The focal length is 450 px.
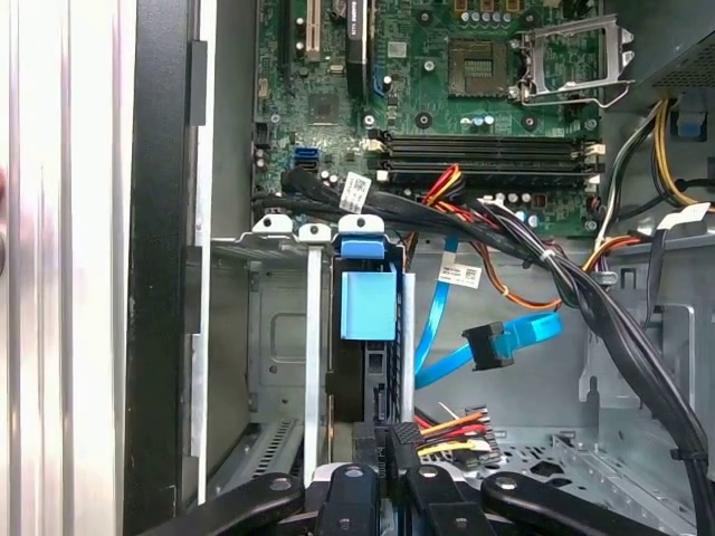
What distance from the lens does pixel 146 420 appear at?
151 millimetres

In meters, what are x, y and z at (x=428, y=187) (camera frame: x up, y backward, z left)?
(0.059, -0.305, -0.050)

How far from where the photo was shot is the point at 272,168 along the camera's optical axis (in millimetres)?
310

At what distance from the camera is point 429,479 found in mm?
110

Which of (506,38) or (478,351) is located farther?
(506,38)

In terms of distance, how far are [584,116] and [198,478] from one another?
1.068ft

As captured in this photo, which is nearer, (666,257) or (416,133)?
(666,257)

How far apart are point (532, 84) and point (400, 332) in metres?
0.228

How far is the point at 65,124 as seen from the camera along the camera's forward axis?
0.332 m

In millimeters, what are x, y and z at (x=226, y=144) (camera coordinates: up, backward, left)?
(73, -251, 73)

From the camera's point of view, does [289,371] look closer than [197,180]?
No

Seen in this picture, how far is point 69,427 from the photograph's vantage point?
0.329 m

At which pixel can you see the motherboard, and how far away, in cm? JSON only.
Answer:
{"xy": [446, 101], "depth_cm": 31.3}

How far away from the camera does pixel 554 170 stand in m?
0.303

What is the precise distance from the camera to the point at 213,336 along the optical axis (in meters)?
0.241

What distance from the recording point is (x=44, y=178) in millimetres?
331

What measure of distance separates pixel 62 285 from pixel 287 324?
17.4 cm

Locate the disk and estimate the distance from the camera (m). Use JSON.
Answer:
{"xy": [369, 304], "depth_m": 0.170}

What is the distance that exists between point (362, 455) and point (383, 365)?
0.044m
